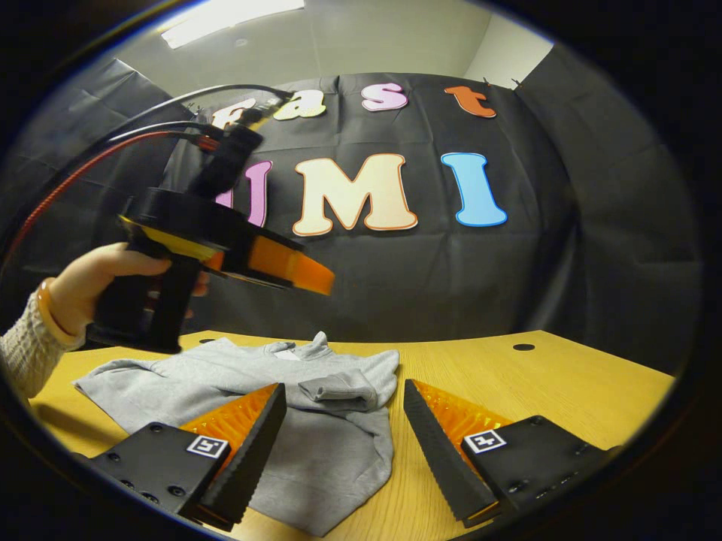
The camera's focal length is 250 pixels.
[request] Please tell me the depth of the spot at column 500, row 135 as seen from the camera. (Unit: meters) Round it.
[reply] 0.68 m
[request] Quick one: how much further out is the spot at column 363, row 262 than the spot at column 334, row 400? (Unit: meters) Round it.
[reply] 0.44 m
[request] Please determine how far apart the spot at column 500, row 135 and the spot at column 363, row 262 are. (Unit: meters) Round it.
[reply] 0.79 m
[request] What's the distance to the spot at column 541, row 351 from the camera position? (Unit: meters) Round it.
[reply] 0.41 m
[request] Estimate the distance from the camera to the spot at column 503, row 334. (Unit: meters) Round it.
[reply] 0.63 m
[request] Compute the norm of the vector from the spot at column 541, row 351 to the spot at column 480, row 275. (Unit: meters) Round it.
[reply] 0.31 m
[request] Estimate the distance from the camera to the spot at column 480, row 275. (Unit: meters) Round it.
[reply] 0.65 m
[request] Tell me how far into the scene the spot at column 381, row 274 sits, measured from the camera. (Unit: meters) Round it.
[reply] 0.68 m
